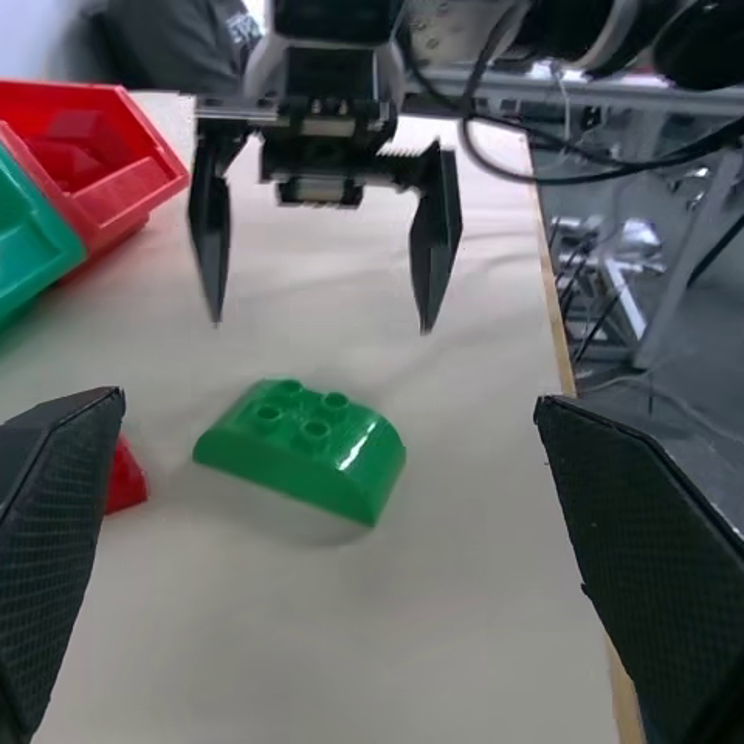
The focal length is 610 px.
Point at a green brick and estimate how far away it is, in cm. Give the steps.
Location: (301, 450)
Endpoints: (226, 411), (397, 477)
Size in pixels = √((397 − 226)² + (477 − 411)²) = 183 px
Real size ≈ 5.7 cm
Distance = focal length × real size ÷ size in pixels = 610 × 5.7 ÷ 183 = 19.0 cm
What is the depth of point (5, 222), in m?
0.255
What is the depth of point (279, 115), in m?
0.218
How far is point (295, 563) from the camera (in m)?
0.166
